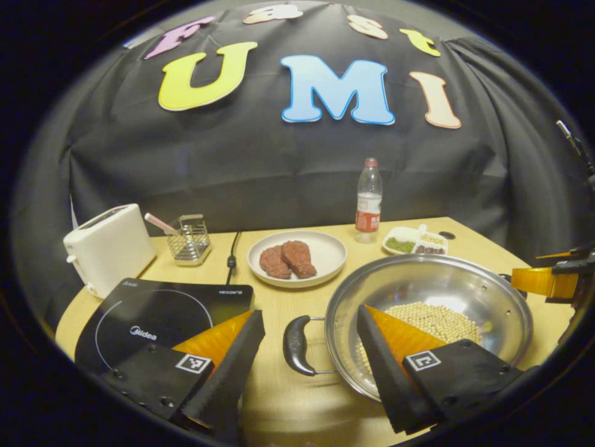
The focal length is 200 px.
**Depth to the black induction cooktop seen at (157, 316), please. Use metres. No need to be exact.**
0.19m

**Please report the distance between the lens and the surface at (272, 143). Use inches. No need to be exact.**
20in

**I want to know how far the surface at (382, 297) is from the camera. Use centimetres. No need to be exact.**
24cm

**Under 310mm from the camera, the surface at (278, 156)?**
no

